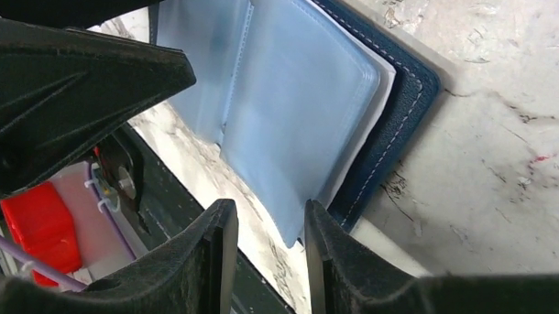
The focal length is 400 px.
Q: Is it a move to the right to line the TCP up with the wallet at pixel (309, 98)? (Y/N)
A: Y
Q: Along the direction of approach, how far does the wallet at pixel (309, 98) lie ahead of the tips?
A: Looks like 2.5 centimeters.
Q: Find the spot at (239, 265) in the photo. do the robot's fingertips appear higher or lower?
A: In the photo, the robot's fingertips appear higher than the spot at (239, 265).
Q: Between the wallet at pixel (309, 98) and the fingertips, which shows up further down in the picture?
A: In the picture, the fingertips appear further down.
